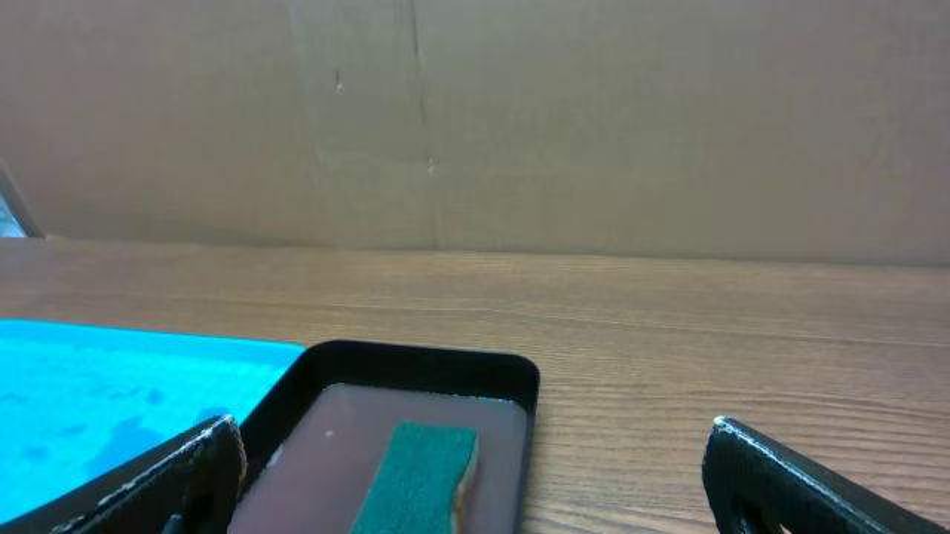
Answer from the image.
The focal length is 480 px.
Is the tool tip left of the large turquoise-blue rectangular plastic tray located at (107, 387)? -> No.
The green sponge located at (413, 502), relative to the gripper: left side or right side? -> Left.
In the wrist-mounted camera's picture, how far above or below the tool's aim does the green sponge located at (413, 502) appear? -> Down 152 millimeters.
Along the gripper's forward direction, how far do the fingertips have left to the large turquoise-blue rectangular plastic tray located at (107, 387)? -> 252 millimeters.
